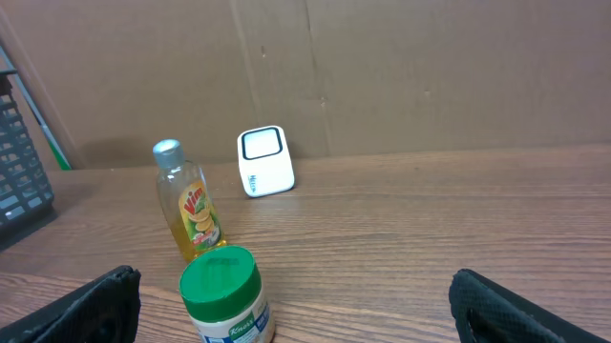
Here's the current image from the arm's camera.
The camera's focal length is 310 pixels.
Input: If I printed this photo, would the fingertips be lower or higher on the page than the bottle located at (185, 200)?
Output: Lower
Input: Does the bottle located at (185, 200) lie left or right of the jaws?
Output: Left
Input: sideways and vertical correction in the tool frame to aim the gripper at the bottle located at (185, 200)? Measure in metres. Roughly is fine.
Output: Left by 0.14 metres and down by 0.11 metres
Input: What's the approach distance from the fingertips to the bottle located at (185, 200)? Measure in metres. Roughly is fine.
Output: 0.25 metres
